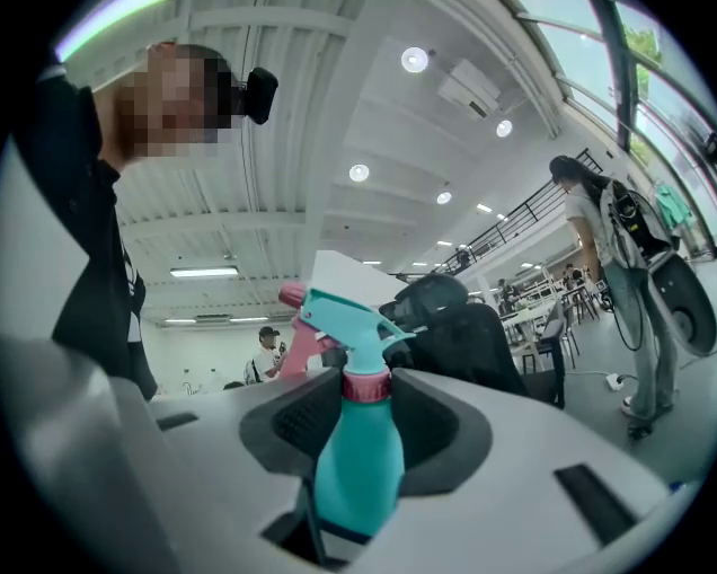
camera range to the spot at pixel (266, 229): 2.17 m
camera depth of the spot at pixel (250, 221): 1.79 m
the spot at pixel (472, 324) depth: 0.46 m
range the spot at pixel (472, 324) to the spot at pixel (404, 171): 4.69 m
